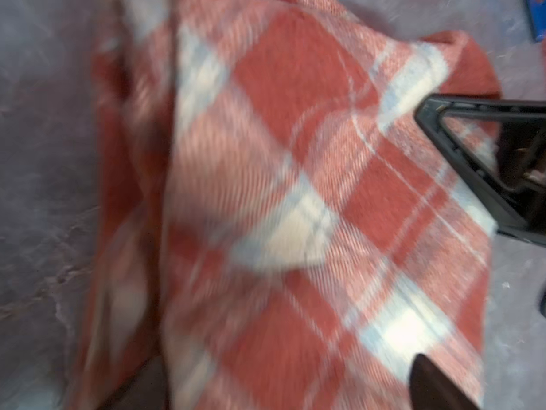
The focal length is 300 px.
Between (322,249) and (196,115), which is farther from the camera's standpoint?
(322,249)

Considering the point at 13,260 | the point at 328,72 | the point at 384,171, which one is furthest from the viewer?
the point at 384,171

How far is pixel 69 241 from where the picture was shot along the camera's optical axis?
0.118 metres

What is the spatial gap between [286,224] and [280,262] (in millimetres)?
15

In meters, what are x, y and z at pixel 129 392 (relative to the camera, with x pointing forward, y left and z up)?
(0.080, 0.037, -0.045)

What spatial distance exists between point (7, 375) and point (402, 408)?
0.522ft

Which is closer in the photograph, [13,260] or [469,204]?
[13,260]

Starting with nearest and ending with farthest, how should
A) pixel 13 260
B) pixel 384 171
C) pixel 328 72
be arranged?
pixel 13 260, pixel 328 72, pixel 384 171

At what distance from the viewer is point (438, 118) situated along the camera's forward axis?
16.7 cm

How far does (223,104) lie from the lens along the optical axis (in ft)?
0.390

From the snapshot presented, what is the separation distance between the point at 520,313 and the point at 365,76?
348mm

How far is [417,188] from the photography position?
16.5cm

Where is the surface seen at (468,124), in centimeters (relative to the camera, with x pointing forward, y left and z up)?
(17.1, -11.5, 4.4)

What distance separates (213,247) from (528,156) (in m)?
0.173

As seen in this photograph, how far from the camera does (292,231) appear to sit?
0.131m

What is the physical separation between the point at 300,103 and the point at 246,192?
0.048m

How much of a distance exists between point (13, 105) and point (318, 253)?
131 millimetres

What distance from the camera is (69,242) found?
4.64 inches

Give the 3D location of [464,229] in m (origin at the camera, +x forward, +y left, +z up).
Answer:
(0.170, -0.112, -0.013)

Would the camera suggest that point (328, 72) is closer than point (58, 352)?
No

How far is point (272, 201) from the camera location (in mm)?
123

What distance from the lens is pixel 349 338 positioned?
0.139 metres

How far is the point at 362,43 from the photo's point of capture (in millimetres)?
148
